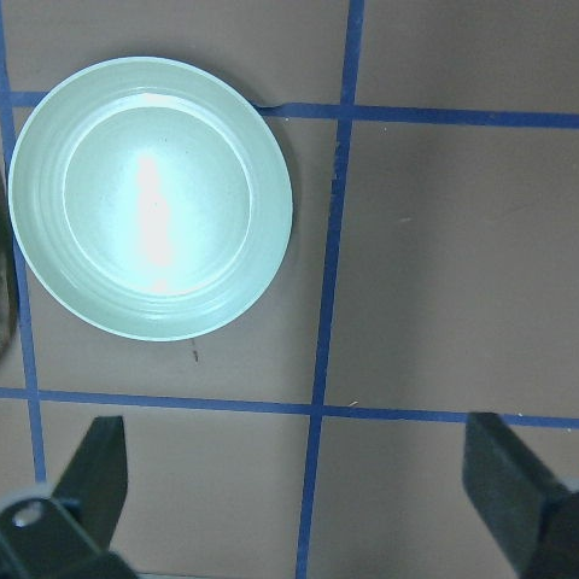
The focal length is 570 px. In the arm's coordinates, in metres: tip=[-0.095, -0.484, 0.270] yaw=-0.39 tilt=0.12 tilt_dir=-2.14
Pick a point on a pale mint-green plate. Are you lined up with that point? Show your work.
Pale mint-green plate: pixel (151, 192)
Going straight down, the gripper lands at: (284, 230)
Offset right in the image: about -0.095 m
Offset up in the image: about 0.026 m
Image right, in the arm's axes = (cos(yaw), sin(yaw)) = (cos(-0.39), sin(-0.39)) = (0.925, -0.380)
Image up, in the arm's axes = (-sin(yaw), cos(yaw)) = (0.380, 0.925)
Move = offset right * image right + offset up * image up = -0.095 * (0.925, -0.380) + 0.026 * (0.380, 0.925) = (-0.078, 0.060) m
Goal = tip + move = (-0.095, -0.484) + (-0.078, 0.060) = (-0.173, -0.424) m
Distance to move = sqrt((-0.078)^2 + 0.060^2) = 0.098 m
Lined up (within 0.02 m)? 0.098 >= 0.02, so no
